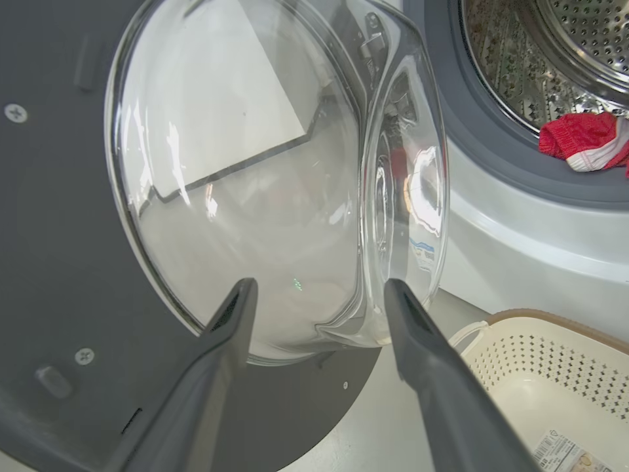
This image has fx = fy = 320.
> Estimate depth: the clothes at pixel 612,138.
[A] 0.326 meters [B] 0.209 meters
A
> How far away from the viewer does point 6,141 sit?
[A] 0.127 meters [B] 0.226 meters
A
> What's the distance to point 525,66 from the camera position?
[A] 0.945 meters [B] 0.504 meters
B
> Tell me how far it is between point 525,66 and the clothes at pixel 612,138.
[A] 0.368 meters [B] 0.550 meters [C] 0.246 meters
C
> Point 512,353 or point 162,210: which one is nearer the camera?
[A] point 512,353 [B] point 162,210
B
> closer one? point 117,372 / point 16,335
[A] point 16,335 [B] point 117,372
A
